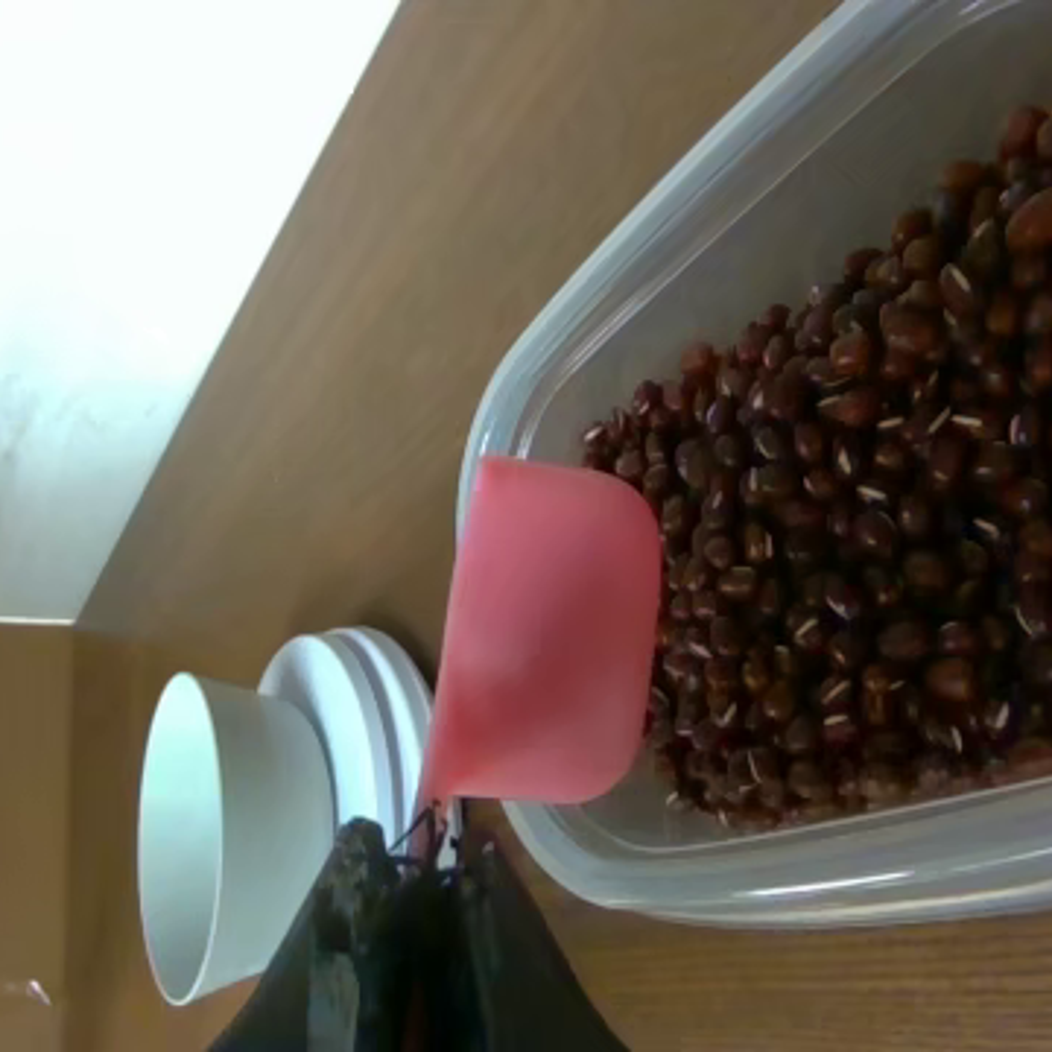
I'd like to know the width of the pink scoop. I need it in cm. Number only.

2.5

Please report the distance between the lens and the pink scoop. I need it in cm. Number only.

10.9

How long is the pink scoop from one end to the other (cm)? Number only.

4.0

